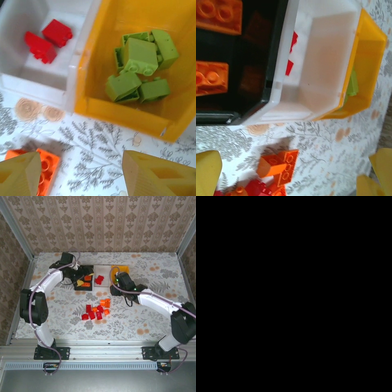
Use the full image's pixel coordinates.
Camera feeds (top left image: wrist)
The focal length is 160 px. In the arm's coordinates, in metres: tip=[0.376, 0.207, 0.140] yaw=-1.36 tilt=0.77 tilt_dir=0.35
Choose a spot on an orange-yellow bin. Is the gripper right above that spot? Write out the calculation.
Orange-yellow bin: pixel (123, 114)
Going straight down, the gripper lands at: (94, 154)
Gap right in the image ≈ 0.038 m
Gap up in the image ≈ 0.042 m
Image right, in the arm's axes = (cos(yaw), sin(yaw)) = (cos(-1.36), sin(-1.36)) = (0.209, -0.978)
Image up, in the arm's axes = (-sin(yaw), cos(yaw)) = (0.978, 0.209)
Move = gap right · image right + gap up · image up = 0.038 · (0.209, -0.978) + 0.042 · (0.978, 0.209) = (0.049, -0.028) m
Target = tip + move = (0.376, 0.207) + (0.049, -0.028) = (0.425, 0.179) m
Distance to move = √(0.049² + (-0.028)²) = 0.056 m
Lined up (within 0.02 m)? 0.056 ≥ 0.02, so no
